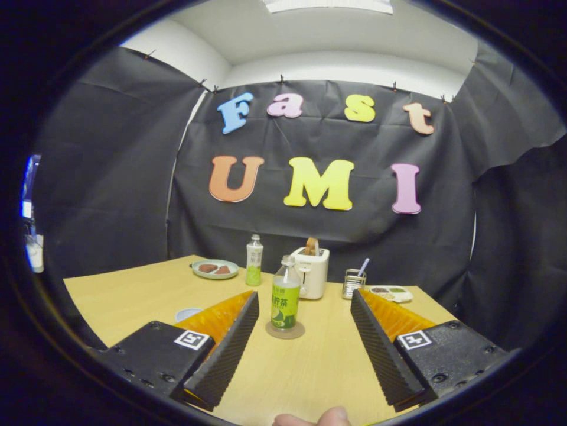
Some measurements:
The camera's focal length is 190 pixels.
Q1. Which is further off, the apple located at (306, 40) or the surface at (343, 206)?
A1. Not in view.

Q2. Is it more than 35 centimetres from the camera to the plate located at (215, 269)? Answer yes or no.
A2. Yes.

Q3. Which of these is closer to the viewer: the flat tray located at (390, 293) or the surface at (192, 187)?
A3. The flat tray located at (390, 293).

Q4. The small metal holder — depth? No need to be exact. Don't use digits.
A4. Sixty centimetres.

